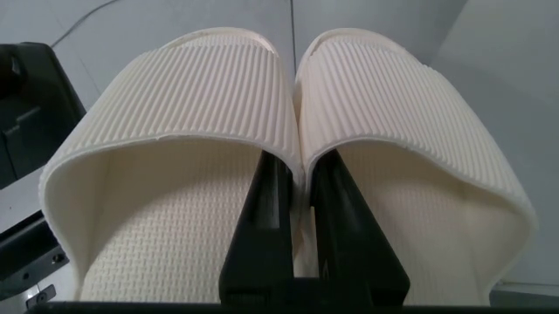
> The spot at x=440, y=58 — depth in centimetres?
30.4 cm
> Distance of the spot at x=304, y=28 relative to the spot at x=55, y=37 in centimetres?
105.6 cm
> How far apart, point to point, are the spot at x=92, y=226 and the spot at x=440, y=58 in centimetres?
34.3 cm
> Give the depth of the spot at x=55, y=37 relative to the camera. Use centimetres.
104.9 cm
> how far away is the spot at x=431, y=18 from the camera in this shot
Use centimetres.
28.3 cm
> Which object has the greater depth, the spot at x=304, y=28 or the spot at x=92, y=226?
The spot at x=304, y=28
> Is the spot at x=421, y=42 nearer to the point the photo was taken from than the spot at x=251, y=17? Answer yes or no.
Yes
